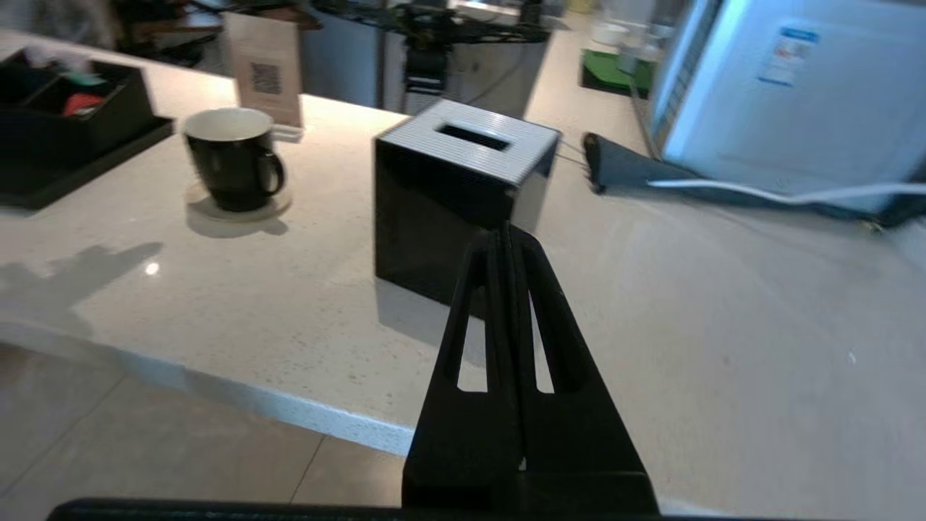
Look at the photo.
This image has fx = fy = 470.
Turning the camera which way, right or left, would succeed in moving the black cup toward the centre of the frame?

left

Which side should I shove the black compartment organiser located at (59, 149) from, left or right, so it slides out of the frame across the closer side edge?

right

